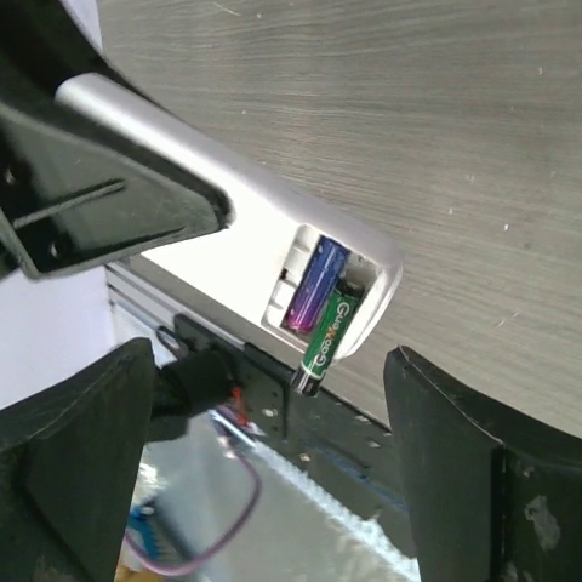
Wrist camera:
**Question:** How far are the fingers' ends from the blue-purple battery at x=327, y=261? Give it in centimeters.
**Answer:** 3.6

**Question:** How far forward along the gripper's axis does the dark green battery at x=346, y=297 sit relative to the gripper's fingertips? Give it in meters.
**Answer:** 0.024

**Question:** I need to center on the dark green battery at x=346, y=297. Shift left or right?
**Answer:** right

